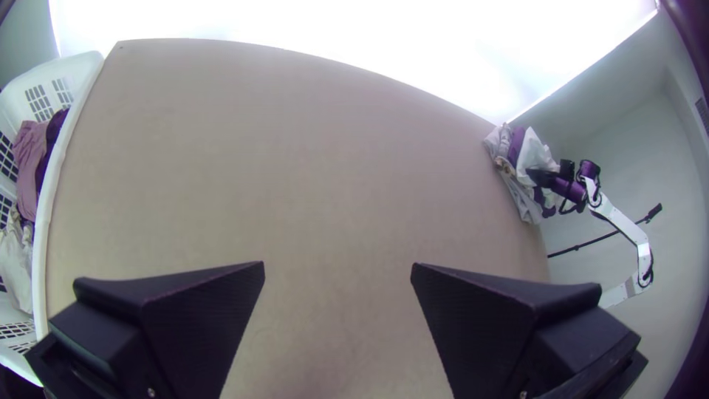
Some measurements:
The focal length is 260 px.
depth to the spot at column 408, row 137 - 48.2 cm
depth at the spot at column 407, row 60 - 71.4 cm
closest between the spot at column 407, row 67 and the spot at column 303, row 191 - The spot at column 303, row 191
